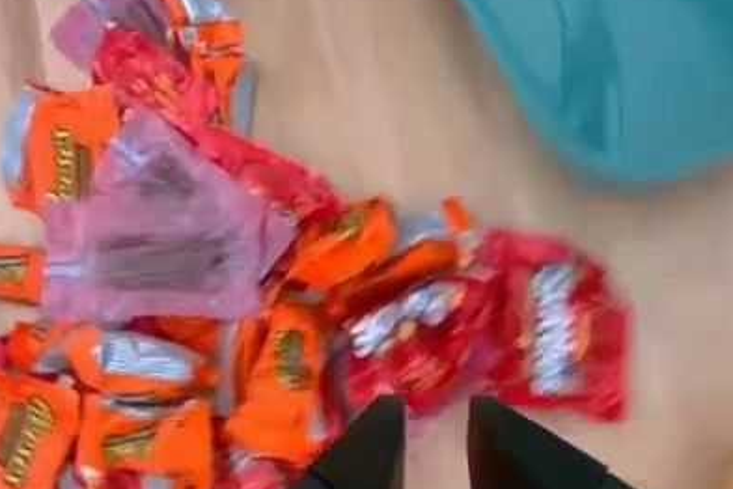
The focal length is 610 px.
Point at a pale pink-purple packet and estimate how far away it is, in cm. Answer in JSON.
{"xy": [146, 236], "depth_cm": 29.1}
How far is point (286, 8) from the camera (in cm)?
31.7
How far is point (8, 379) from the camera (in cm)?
30.1
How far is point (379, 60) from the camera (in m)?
0.30
